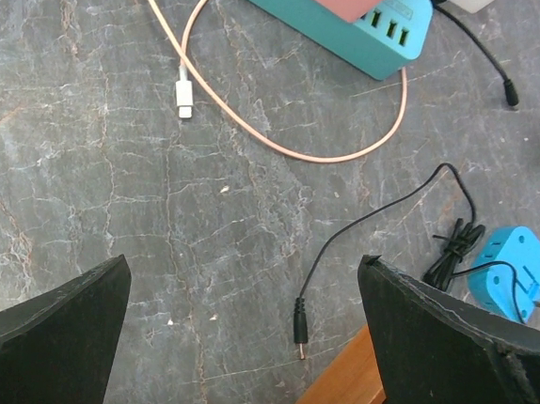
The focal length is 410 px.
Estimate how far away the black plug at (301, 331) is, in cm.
24.5
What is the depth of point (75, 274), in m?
0.204
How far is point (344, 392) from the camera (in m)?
0.220
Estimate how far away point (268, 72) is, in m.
0.251
